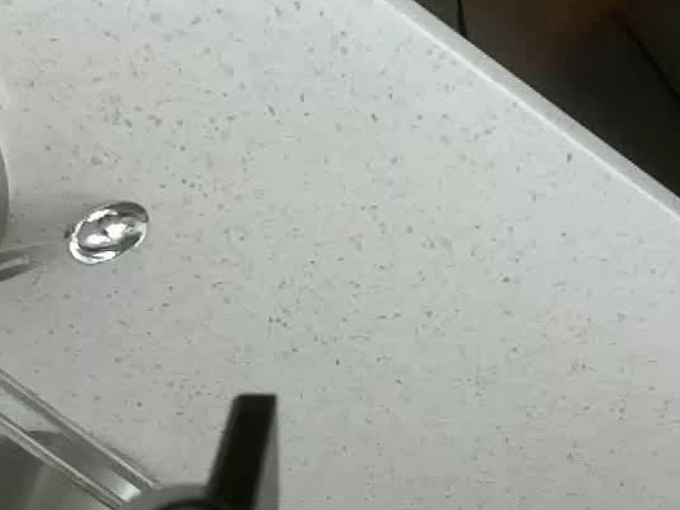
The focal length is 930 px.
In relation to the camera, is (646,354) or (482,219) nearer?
(482,219)

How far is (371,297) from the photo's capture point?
0.48m

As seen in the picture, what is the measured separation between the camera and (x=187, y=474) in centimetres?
55.1

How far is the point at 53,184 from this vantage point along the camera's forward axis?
0.46 meters

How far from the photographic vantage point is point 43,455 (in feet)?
1.68

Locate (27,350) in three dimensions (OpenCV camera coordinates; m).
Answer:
(-0.173, 0.053, 0.511)

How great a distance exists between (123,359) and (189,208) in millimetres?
104

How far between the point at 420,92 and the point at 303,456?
0.23 metres

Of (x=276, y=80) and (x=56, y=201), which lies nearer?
(x=276, y=80)

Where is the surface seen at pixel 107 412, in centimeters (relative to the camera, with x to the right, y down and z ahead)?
(-13.4, 9.1, 53.0)

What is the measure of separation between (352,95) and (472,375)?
17.1 centimetres

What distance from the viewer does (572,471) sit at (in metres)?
0.53

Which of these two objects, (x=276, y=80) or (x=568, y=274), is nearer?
(x=276, y=80)

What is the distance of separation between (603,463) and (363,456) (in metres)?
0.14

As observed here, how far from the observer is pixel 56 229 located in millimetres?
473

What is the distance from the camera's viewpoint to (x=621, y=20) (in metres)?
1.20

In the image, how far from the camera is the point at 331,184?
0.45 m

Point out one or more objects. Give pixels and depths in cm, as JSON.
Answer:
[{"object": "measuring spoons", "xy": [11, 264], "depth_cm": 42.3}]
